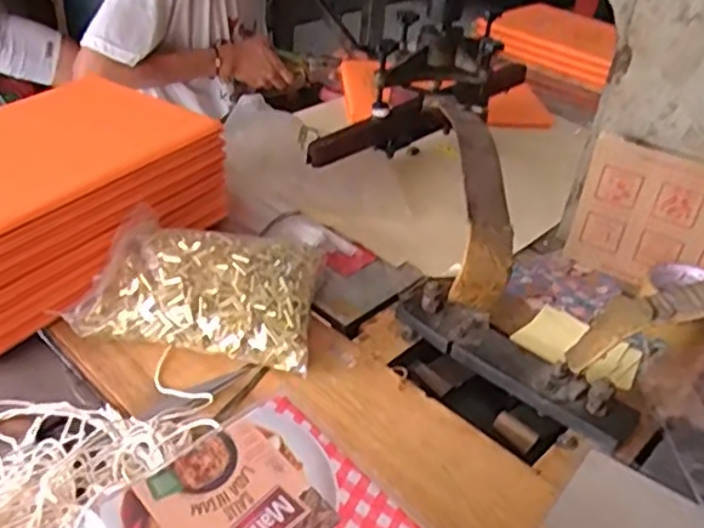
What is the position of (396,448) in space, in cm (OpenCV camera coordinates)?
(3.8, 16.0, 60.3)

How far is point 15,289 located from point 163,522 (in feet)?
1.272

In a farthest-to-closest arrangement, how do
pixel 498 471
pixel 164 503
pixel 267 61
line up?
1. pixel 267 61
2. pixel 498 471
3. pixel 164 503

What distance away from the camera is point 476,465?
1.926 ft

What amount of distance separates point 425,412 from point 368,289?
0.187m

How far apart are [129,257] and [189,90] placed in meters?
0.647

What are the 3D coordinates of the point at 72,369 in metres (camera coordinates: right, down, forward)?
(-0.275, 0.103, 0.662)

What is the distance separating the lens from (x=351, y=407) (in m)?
0.638

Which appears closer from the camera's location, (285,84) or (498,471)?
(498,471)

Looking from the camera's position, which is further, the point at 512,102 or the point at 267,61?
the point at 267,61

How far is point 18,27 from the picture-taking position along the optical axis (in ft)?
6.523

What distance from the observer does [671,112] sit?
0.730 meters

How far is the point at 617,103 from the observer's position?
76.0cm

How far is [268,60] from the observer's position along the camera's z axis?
1.255m

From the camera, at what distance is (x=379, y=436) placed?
0.613m

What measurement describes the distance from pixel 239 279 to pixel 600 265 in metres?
0.435

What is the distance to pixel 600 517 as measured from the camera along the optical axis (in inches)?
22.20

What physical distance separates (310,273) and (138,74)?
657mm

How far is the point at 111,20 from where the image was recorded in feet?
3.579

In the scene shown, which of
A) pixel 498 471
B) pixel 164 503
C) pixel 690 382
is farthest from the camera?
pixel 690 382

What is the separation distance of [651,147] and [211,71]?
77.7 centimetres

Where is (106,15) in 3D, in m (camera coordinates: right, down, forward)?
(-0.400, -0.405, 1.090)

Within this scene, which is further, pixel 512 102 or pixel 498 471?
pixel 512 102
